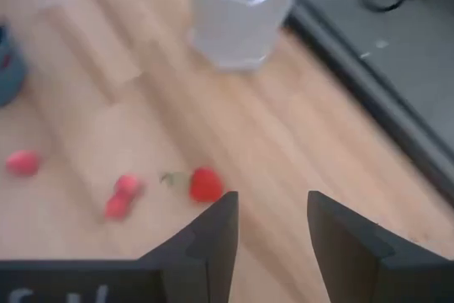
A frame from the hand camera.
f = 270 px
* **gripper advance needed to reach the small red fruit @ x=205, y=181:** 18.8cm.
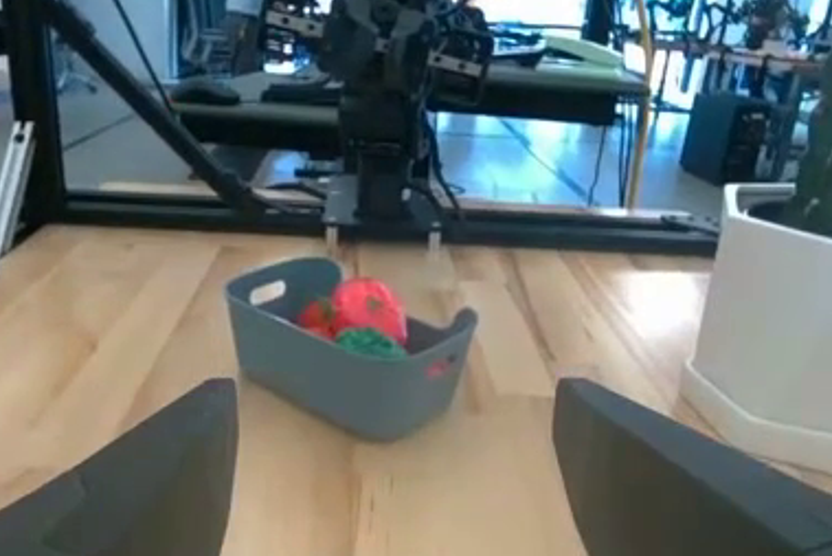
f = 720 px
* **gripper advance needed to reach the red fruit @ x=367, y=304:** 32.0cm.
